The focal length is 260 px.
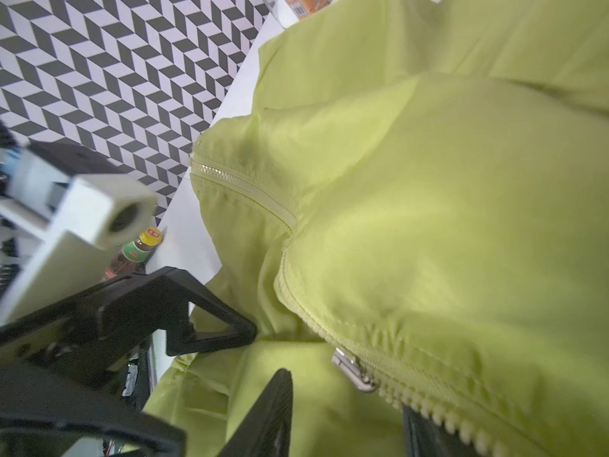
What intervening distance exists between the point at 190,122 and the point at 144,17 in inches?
6.24

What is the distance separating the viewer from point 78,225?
0.132 meters

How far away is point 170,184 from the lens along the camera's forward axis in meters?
0.596

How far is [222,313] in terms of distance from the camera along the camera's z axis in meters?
0.196

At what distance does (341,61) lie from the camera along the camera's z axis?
0.185 metres

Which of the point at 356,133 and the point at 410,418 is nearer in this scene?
the point at 410,418

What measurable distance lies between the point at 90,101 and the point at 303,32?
1.482 ft

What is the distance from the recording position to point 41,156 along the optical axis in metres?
0.132

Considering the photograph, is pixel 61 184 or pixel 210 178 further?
pixel 210 178

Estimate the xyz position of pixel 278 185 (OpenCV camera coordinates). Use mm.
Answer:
(-17, -28, 184)

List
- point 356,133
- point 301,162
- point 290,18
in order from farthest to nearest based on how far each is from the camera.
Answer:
point 290,18
point 301,162
point 356,133

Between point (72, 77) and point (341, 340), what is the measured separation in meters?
0.594

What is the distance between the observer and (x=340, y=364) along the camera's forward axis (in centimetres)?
9.0

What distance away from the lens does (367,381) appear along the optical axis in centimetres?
8.2

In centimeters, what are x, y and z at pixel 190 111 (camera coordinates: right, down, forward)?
(-22.5, -22.2, 55.0)

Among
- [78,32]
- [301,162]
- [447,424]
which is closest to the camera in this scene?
[447,424]

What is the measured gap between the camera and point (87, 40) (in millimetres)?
448

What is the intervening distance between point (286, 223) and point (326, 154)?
0.214 feet

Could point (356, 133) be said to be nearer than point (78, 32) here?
Yes

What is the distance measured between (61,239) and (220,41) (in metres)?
0.519

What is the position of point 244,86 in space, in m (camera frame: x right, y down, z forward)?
(-0.102, -0.239, 0.478)

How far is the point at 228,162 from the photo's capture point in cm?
20.0

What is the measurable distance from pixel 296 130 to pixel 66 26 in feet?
1.665
